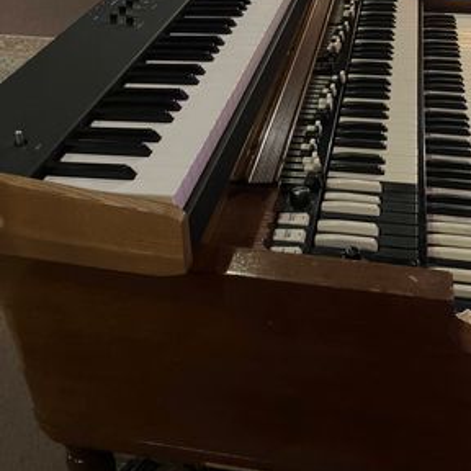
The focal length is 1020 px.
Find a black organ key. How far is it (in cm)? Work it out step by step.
Position in the image: (90, 170)
Edges: (44, 169), (136, 174)
Size in the image = √((136 - 44)² + (174 - 169)²) = 92 px
Physical size ≈ 11.1 cm
Distance = focal length · physical size / size in the image = 1020 · 11.1 / 92 = 123.1 cm
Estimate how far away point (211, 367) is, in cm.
129.5
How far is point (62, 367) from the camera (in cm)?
133.5
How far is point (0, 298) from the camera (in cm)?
128.5
